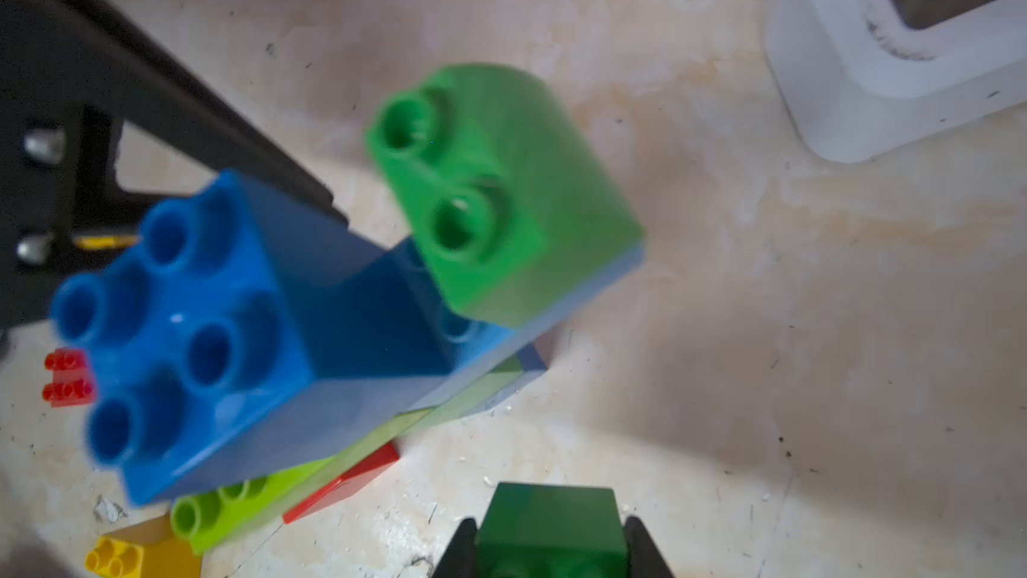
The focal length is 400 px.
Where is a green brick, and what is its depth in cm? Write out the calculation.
Location: (551, 540)
Edge pixels: (476, 556), (627, 565)
Span in the image = √((627 − 476)² + (565 − 556)²) = 151 px
Physical span ≈ 3.0 cm
Depth = focal length × physical span ÷ span in the image = 400 × 3.0 ÷ 151 = 7.9 cm
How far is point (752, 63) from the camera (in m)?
0.171
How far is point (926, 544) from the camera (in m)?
0.139
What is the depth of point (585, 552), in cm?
8.1
